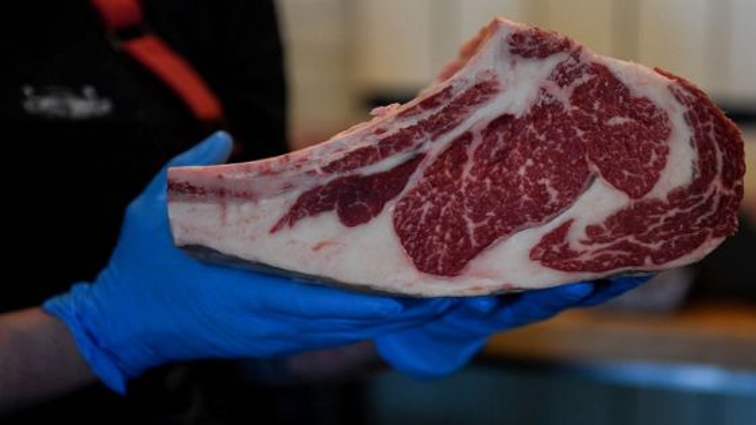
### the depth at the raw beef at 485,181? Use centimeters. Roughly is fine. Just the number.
68

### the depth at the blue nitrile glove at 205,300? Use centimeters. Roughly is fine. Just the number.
74

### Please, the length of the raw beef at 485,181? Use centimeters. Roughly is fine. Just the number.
27

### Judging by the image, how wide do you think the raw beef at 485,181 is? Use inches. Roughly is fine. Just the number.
5

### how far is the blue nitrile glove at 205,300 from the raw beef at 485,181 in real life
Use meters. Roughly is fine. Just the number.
0.16

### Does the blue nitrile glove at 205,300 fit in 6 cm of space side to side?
Nope.

